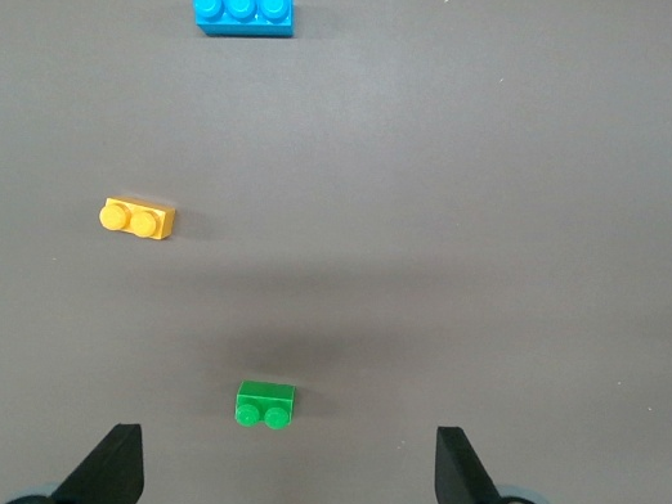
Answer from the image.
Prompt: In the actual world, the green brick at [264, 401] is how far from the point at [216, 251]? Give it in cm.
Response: They're about 17.6 cm apart.

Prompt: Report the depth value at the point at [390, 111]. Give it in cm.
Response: Maybe 53.7 cm.

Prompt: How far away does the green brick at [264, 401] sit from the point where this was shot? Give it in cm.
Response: It's roughly 55.2 cm from the lens.

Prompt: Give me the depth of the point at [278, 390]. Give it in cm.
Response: Its depth is about 58.1 cm.

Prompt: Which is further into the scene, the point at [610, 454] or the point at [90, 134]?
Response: The point at [610, 454] is the farther one.

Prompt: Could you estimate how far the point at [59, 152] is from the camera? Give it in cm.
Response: That's 53.3 cm.

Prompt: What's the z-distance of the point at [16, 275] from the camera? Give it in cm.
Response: 55.8 cm from the camera.

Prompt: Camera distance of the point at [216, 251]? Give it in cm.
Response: 56.0 cm from the camera.

